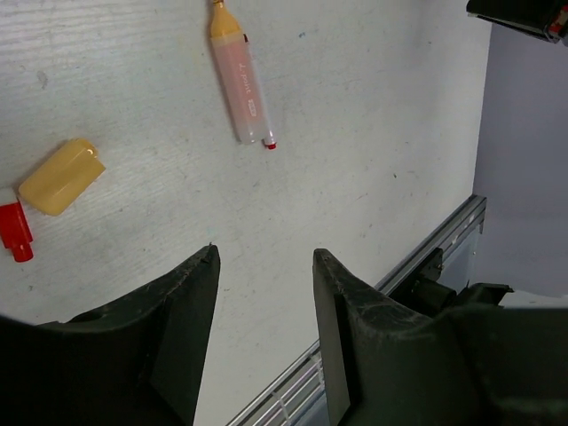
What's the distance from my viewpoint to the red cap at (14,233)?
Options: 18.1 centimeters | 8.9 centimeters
18.1 centimeters
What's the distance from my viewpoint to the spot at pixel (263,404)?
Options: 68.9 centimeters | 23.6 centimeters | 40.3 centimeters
40.3 centimeters
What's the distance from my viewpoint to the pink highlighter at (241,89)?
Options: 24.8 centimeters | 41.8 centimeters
24.8 centimeters
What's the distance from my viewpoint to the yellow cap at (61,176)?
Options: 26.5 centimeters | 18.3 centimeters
18.3 centimeters
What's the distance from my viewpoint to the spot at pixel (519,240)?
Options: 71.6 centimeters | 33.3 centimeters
71.6 centimeters
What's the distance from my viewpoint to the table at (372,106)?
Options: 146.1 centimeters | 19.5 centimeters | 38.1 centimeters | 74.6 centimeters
38.1 centimeters
